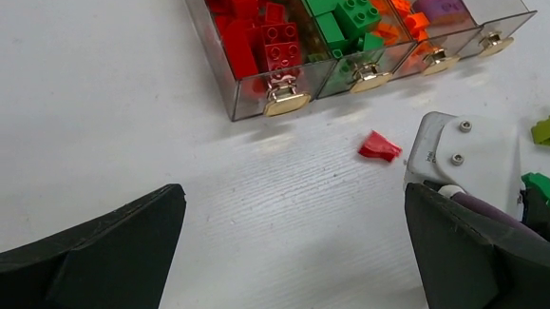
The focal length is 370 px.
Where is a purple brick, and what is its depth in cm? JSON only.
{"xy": [444, 8], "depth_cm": 40.5}
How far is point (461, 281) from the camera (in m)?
0.097
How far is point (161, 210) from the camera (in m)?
0.128
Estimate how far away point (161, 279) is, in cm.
12.8
